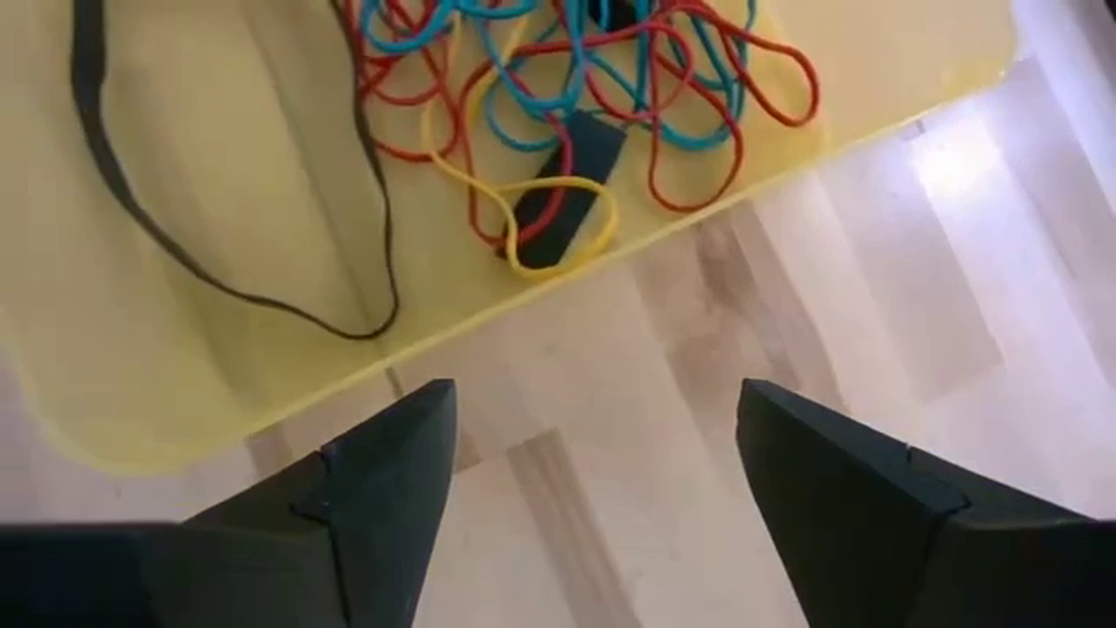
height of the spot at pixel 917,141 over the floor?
Around 0.0 cm
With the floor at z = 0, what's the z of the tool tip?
Around 7.7 cm
